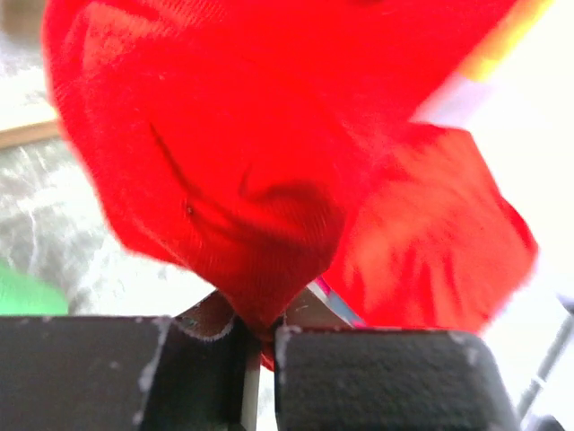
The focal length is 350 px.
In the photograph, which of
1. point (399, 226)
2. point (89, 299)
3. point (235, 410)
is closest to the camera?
point (235, 410)

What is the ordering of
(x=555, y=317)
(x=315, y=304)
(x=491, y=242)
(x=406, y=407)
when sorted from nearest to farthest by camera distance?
1. (x=406, y=407)
2. (x=315, y=304)
3. (x=491, y=242)
4. (x=555, y=317)

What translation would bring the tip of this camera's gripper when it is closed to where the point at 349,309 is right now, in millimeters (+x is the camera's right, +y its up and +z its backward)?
(65, -68, -179)

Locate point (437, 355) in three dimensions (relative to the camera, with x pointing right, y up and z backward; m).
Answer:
(0.014, -0.013, -0.032)

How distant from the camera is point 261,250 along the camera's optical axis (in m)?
0.09

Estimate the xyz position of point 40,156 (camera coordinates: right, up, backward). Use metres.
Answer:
(-0.218, 0.054, -0.309)

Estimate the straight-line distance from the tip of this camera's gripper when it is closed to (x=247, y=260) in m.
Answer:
0.06

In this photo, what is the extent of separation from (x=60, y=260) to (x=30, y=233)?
0.03m

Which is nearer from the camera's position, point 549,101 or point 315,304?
point 315,304

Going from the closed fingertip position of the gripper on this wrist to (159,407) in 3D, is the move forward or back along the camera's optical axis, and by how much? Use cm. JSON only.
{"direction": "back", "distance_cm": 11.6}

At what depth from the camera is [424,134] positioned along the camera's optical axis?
430 mm

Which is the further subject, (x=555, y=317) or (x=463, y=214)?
(x=555, y=317)

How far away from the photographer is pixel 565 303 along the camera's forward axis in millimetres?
479

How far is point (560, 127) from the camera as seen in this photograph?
0.41 m

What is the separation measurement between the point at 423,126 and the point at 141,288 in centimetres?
37.0

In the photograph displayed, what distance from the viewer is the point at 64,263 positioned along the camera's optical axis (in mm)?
281

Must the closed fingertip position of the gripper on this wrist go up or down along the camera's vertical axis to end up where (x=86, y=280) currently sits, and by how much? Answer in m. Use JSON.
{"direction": "down", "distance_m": 0.033}

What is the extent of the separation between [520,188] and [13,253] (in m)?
0.57

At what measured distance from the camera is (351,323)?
33.9cm

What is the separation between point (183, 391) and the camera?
0.04m

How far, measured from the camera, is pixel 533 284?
47.0 cm

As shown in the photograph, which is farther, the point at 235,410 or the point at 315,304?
the point at 315,304

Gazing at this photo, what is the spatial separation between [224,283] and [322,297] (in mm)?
274

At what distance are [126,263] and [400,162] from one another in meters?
0.30

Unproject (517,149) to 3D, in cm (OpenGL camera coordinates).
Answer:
(30.5, 9.0, -45.9)

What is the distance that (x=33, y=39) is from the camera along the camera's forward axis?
353 millimetres

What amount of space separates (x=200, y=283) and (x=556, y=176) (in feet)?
1.48
